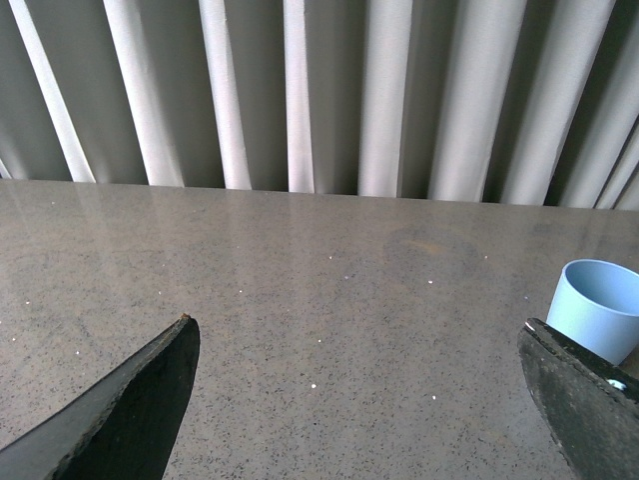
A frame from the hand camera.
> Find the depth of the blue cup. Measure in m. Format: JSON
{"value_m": 0.322}
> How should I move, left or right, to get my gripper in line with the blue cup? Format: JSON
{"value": "right"}
